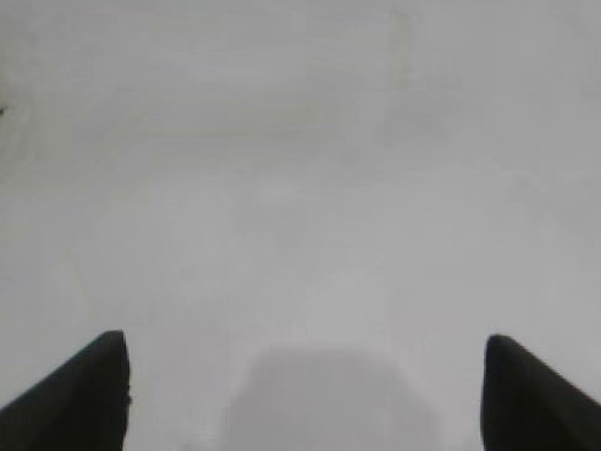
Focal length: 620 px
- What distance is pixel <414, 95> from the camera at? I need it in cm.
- Estimated at 41.5 centimetres.
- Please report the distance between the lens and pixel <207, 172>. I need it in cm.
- 40.8 centimetres, roughly.
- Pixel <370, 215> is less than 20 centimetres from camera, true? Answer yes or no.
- No
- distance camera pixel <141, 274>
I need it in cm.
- Its depth is about 39.2 centimetres.
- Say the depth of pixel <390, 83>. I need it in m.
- Roughly 0.419 metres.
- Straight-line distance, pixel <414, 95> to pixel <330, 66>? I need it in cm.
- Around 6.0 centimetres, point to point.
